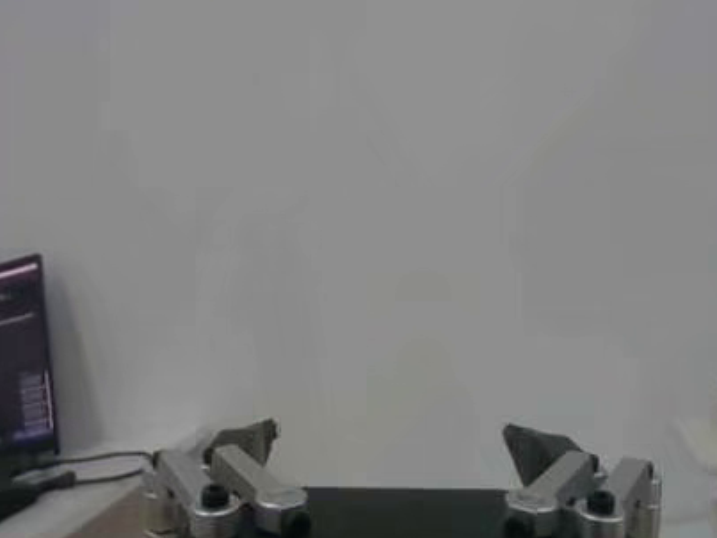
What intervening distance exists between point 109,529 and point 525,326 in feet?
1.468

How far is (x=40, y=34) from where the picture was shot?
74.5cm

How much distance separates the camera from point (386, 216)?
0.651 metres

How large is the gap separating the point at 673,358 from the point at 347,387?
347 mm

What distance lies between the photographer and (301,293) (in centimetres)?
67.3

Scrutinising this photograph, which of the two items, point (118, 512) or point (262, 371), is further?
point (262, 371)

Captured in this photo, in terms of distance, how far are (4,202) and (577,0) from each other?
0.719 metres

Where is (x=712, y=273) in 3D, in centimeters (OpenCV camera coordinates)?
(35.8, 0.5, 58.1)

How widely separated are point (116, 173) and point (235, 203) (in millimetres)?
160

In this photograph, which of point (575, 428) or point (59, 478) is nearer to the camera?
point (59, 478)

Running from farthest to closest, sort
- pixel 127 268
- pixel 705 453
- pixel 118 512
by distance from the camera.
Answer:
pixel 127 268 → pixel 118 512 → pixel 705 453

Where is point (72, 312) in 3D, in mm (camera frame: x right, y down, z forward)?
(-357, 55, 733)

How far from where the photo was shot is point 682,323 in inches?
23.15

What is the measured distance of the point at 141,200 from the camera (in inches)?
28.09

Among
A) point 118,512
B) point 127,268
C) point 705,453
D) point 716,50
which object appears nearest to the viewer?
point 705,453

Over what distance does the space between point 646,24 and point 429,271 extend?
1.097 feet

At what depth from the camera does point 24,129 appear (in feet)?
2.452

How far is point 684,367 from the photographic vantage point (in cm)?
58.8

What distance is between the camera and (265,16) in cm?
68.2

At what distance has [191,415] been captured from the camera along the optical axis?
70.5cm

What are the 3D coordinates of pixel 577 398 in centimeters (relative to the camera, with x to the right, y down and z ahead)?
(23.3, 13.7, 61.2)

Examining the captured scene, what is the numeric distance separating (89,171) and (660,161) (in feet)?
2.141

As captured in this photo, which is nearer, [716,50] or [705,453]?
[705,453]
